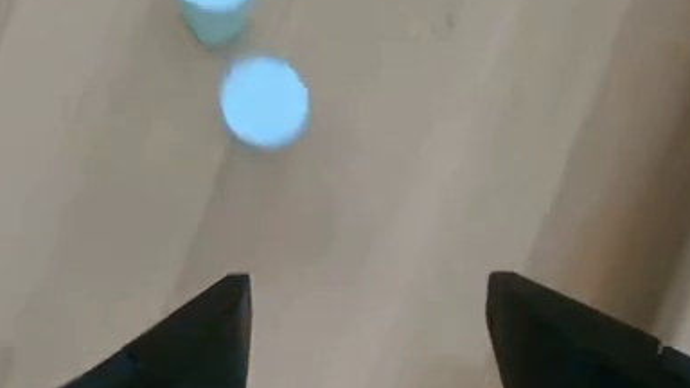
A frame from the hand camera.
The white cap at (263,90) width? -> 26 mm
